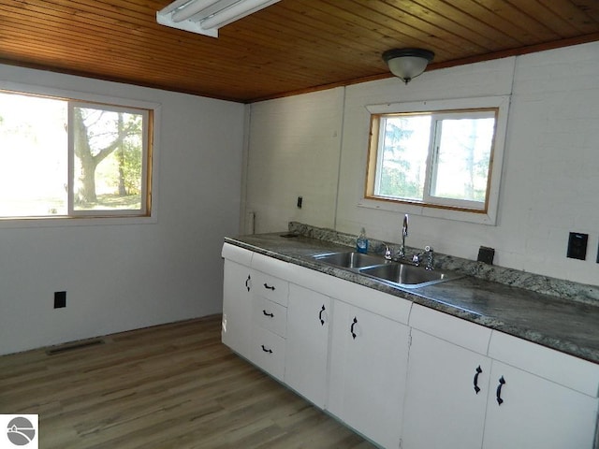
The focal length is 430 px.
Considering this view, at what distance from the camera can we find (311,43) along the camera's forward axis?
237cm

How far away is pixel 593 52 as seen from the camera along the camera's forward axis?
2043 millimetres

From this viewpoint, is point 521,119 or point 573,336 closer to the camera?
point 573,336

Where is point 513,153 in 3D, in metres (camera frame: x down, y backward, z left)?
(-0.39, -2.36, -1.17)

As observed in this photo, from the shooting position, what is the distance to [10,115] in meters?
3.22

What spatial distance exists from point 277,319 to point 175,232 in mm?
1639

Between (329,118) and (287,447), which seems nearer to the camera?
(287,447)

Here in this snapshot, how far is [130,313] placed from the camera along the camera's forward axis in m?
3.88

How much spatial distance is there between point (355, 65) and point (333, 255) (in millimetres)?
1268

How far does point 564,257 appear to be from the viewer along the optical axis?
216 cm

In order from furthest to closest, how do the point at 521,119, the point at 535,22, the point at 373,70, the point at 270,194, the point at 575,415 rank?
the point at 270,194, the point at 373,70, the point at 521,119, the point at 535,22, the point at 575,415

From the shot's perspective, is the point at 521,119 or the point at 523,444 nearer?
the point at 523,444

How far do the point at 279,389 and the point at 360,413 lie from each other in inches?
30.2

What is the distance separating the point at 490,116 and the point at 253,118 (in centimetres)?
243

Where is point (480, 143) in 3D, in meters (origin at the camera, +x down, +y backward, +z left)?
(-0.49, -2.59, -1.09)

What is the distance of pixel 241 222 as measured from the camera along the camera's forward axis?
4516mm

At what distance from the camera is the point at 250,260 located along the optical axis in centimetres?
314

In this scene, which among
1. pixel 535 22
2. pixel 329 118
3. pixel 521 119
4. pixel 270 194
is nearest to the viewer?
pixel 535 22

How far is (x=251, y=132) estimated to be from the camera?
4336 mm

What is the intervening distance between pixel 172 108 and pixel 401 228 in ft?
7.73

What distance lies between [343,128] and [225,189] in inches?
61.5

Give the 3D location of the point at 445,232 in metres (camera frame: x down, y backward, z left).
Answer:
(0.05, -2.69, -0.91)

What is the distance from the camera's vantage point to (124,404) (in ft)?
8.82
